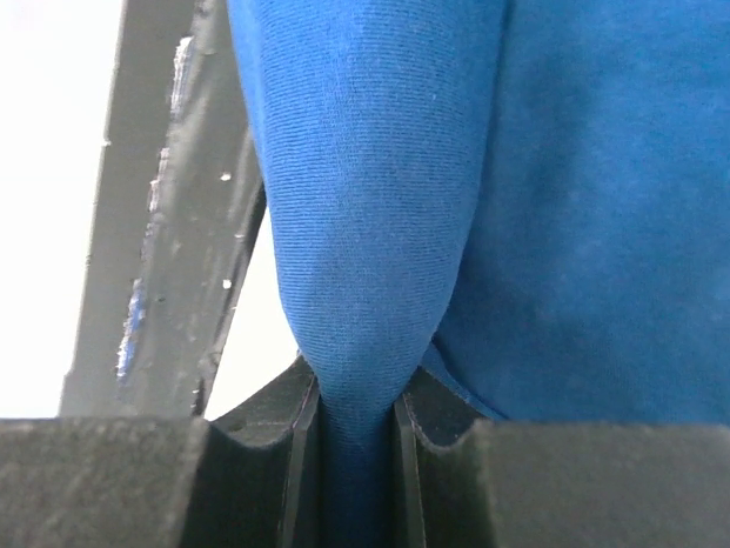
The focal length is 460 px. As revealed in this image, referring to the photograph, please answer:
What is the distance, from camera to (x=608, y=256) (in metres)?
0.117

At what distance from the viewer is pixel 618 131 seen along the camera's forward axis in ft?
0.372

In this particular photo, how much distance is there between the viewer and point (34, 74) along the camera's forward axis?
0.296 meters

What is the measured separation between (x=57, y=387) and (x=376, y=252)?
0.370 m

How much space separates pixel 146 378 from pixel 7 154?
20.9 centimetres

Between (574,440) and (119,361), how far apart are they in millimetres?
313

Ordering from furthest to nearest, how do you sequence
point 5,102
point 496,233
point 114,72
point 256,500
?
point 5,102 > point 114,72 > point 496,233 > point 256,500

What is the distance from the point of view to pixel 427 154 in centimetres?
8.6

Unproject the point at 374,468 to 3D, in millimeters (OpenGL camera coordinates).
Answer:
(2, -39, -92)

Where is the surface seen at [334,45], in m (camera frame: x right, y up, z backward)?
(-0.005, 0.040, -0.081)

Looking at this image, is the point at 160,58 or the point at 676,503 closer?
the point at 676,503

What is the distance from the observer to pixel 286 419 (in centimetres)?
7.8

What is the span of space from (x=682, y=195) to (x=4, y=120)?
0.414 metres

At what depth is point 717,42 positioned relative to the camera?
0.103 meters

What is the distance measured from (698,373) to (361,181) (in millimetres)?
94

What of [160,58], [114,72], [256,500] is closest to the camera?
[256,500]

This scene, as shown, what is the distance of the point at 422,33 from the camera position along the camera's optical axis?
0.083 meters

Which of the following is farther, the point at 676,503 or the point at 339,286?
the point at 339,286

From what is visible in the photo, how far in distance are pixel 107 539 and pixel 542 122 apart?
0.416ft

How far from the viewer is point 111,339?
292 millimetres

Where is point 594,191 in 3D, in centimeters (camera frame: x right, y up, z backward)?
(5.8, 2.1, -11.7)

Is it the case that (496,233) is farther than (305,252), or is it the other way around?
(496,233)

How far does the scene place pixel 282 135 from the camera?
0.087 meters
